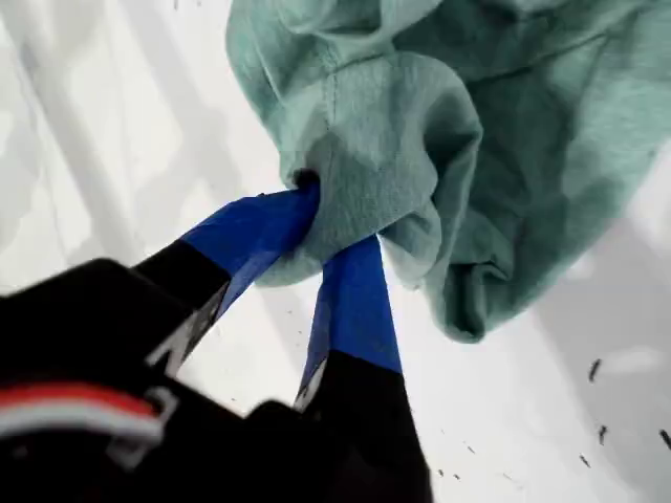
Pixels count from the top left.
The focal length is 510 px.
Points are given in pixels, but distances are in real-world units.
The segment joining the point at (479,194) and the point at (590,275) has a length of 0.06 m.
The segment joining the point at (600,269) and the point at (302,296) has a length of 0.18 m.
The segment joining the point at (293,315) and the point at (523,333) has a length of 0.16 m.
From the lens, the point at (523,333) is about 0.25 m away.
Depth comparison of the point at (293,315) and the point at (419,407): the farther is the point at (293,315).
